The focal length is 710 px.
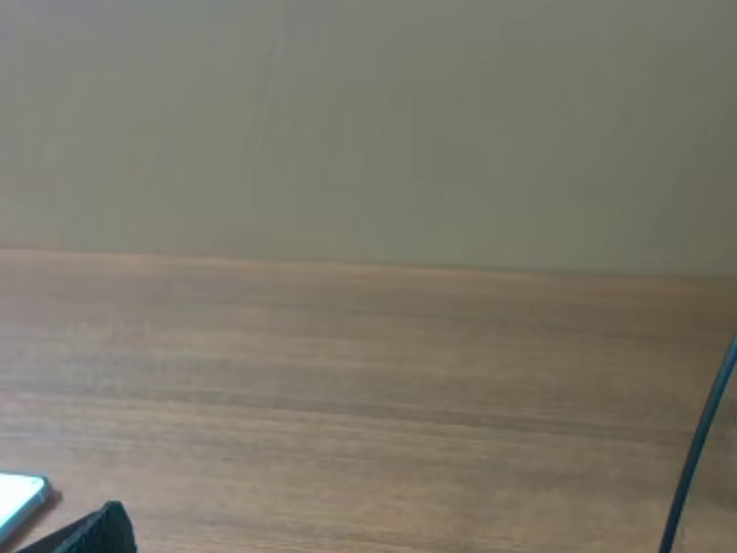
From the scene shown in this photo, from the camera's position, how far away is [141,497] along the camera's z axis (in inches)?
15.42

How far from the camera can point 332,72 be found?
1.975ft

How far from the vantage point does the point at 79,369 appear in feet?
1.713

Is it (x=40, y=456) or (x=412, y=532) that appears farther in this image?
(x=40, y=456)

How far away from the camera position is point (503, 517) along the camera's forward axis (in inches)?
13.85

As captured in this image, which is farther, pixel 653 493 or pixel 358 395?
pixel 358 395

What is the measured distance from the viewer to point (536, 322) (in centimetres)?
53.8

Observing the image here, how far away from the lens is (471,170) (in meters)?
0.607

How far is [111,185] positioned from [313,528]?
45.1 cm

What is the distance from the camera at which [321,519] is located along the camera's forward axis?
36.4 centimetres

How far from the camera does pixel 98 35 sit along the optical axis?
2.095 feet

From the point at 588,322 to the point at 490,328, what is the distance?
0.254ft

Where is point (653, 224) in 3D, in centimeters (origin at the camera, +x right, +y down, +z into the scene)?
(24.9, -4.6, 58.6)

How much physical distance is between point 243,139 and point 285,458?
13.01 inches

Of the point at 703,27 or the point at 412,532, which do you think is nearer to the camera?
the point at 412,532

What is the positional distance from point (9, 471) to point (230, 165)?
0.326 metres

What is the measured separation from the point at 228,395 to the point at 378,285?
188 millimetres

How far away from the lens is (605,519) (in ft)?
1.124

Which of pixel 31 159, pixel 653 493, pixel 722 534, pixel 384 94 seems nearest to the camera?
pixel 722 534

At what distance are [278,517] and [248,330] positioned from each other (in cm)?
21.4

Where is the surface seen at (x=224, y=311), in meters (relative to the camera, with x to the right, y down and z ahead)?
(-0.113, 0.028, 0.590)

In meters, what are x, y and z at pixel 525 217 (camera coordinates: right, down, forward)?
(0.140, -0.052, 0.613)

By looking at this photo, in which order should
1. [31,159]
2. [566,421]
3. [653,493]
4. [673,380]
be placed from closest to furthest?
1. [653,493]
2. [566,421]
3. [673,380]
4. [31,159]
